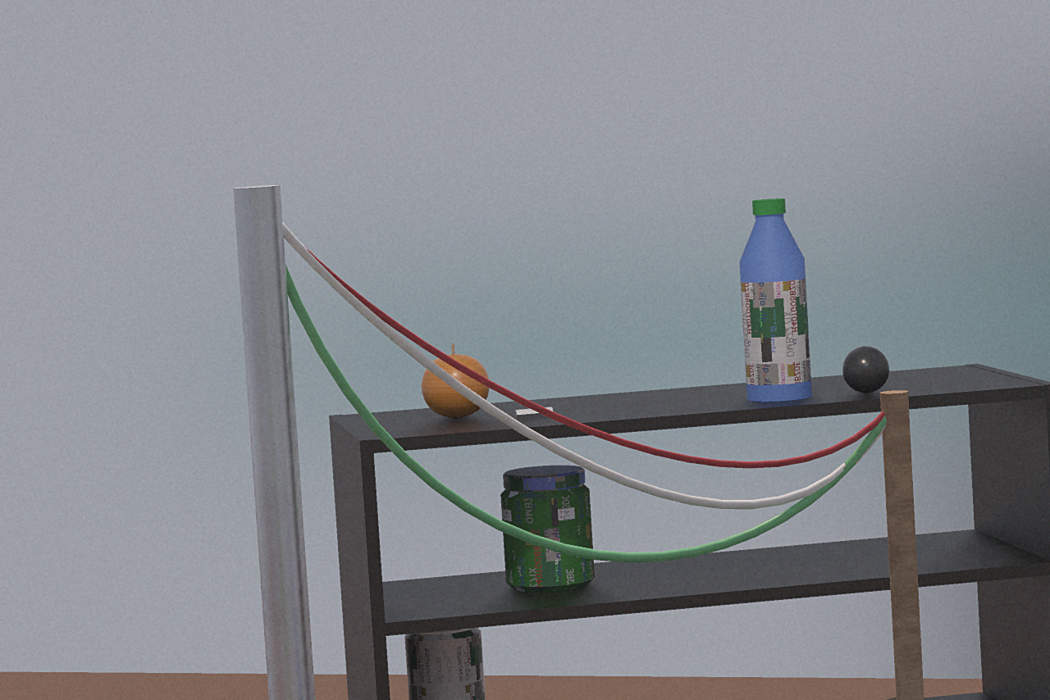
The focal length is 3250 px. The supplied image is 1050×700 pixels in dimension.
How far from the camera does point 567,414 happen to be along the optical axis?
2944 mm

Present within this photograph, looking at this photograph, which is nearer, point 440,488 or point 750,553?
point 440,488

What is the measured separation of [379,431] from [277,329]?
0.065m

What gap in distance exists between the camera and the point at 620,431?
2872 millimetres

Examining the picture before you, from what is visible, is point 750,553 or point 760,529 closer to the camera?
point 760,529

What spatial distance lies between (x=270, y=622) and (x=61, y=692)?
196.15 inches

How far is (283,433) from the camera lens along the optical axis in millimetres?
1332

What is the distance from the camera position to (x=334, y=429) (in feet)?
9.923

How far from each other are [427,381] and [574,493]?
0.168 meters

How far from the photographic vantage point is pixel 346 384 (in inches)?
53.13

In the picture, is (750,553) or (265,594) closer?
(265,594)

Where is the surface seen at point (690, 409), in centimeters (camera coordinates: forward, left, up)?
(292.0, -14.9, -5.3)

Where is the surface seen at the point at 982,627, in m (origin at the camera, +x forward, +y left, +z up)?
(3.178, -0.447, -0.272)

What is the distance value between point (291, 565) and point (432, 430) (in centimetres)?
154.1

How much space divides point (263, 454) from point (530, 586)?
5.375 ft

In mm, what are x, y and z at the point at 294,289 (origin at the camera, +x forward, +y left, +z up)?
(1338, 95, 25)

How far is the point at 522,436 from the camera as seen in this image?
2.856m

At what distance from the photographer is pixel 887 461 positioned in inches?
57.13

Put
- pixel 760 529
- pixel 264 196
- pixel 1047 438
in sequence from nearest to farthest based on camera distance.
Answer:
pixel 264 196 < pixel 760 529 < pixel 1047 438

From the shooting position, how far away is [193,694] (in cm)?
612.0

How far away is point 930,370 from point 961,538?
0.543ft

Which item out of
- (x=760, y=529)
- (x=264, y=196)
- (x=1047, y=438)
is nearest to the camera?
(x=264, y=196)

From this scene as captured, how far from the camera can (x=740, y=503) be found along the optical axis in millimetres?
1424
